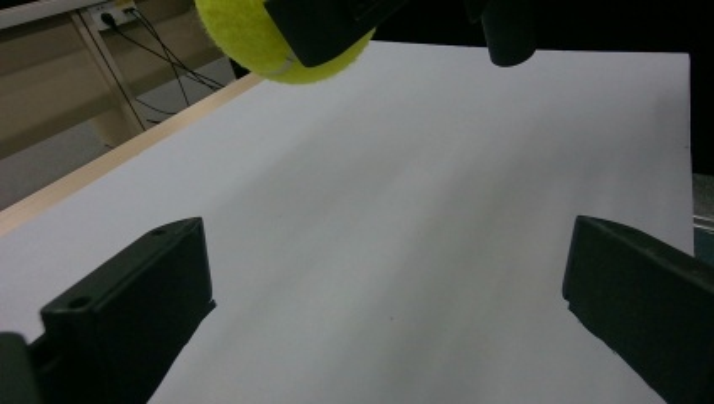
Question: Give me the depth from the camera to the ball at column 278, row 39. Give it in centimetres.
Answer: 11.7cm.

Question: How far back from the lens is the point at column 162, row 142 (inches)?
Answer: 17.4in.

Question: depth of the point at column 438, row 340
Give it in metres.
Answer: 0.209m.

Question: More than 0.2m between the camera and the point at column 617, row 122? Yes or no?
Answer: Yes.

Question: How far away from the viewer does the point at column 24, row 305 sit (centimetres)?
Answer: 26.4cm.

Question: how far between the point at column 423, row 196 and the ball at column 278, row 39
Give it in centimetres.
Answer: 21.4cm.

